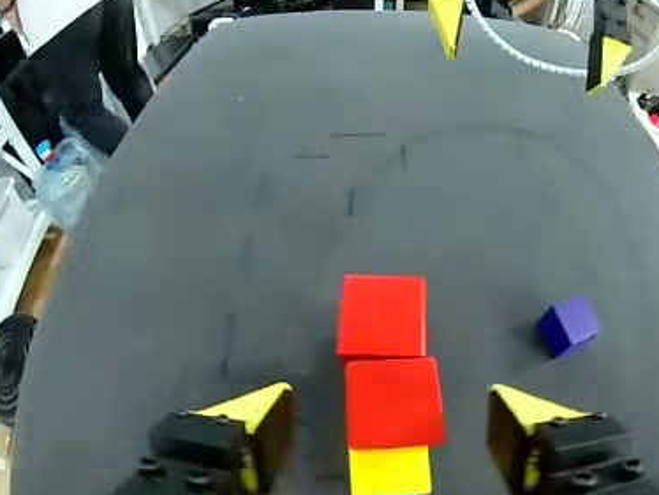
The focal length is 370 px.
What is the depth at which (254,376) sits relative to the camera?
0.238m

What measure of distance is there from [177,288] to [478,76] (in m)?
0.422

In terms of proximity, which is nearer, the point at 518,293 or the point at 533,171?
the point at 518,293

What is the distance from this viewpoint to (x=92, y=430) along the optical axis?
219 millimetres

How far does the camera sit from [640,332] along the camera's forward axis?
0.213m

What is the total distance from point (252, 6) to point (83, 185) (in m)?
1.901

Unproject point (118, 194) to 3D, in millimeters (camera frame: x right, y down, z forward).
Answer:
(-230, -56, 353)

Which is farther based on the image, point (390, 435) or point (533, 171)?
point (533, 171)

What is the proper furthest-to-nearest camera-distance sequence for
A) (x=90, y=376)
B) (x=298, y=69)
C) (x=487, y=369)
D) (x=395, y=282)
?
(x=298, y=69), (x=90, y=376), (x=487, y=369), (x=395, y=282)

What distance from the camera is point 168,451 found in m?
0.073

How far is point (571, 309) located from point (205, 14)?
9.163 feet

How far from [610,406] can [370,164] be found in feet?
0.943

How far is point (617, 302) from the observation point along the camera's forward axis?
9.10 inches

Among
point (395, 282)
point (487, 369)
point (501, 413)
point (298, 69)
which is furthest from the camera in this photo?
point (298, 69)

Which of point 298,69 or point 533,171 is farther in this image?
point 298,69

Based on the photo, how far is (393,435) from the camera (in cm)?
10.4

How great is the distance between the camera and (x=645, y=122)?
119.8cm

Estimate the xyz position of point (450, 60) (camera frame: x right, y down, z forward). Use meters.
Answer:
(0.156, -0.257, 0.440)

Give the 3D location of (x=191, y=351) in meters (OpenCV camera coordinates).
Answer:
(-0.103, 0.074, 0.251)

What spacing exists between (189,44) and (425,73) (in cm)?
244.0

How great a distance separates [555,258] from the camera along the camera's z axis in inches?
10.29

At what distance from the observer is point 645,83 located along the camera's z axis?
1.213 metres

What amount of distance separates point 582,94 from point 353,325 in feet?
1.602
